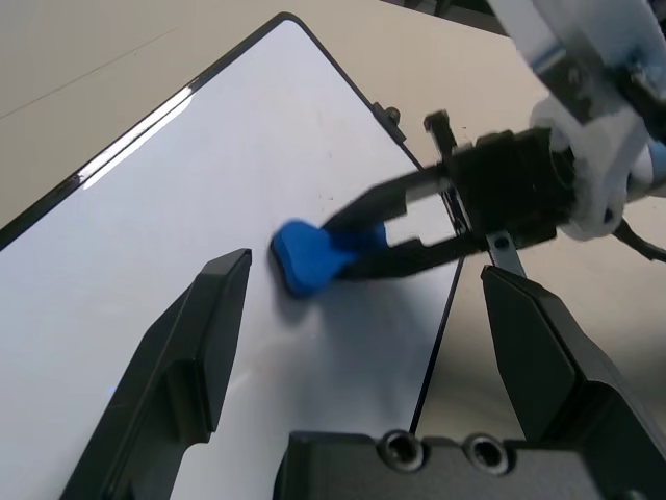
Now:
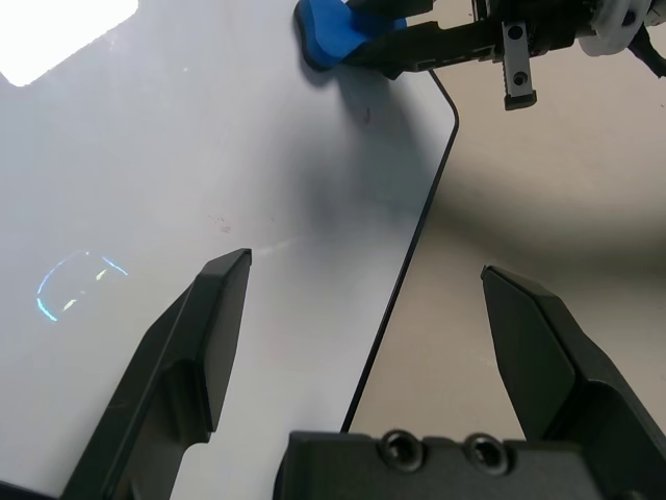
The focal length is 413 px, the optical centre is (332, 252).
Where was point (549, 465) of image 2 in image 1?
on the gripper
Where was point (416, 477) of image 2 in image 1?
on the gripper
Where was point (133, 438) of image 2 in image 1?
on the gripper
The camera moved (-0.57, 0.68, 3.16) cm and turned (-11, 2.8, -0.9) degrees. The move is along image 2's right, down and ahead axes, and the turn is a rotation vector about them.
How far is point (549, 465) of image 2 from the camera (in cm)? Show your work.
Match in image 1: it moves with the camera, so can't triangulate
Depth by eye ≈ 5.8 cm
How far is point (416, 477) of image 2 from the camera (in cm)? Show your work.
Match in image 1: it moves with the camera, so can't triangulate
Depth by eye ≈ 5.5 cm
